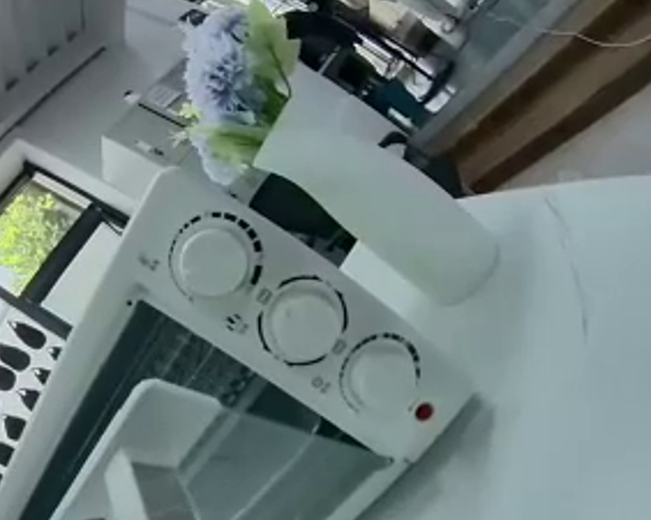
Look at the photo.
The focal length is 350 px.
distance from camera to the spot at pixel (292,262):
209 millimeters
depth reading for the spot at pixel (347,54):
3220 millimeters
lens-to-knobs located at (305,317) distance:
200 millimeters
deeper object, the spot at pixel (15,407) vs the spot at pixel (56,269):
The spot at pixel (56,269)
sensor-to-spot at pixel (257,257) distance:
201 millimeters
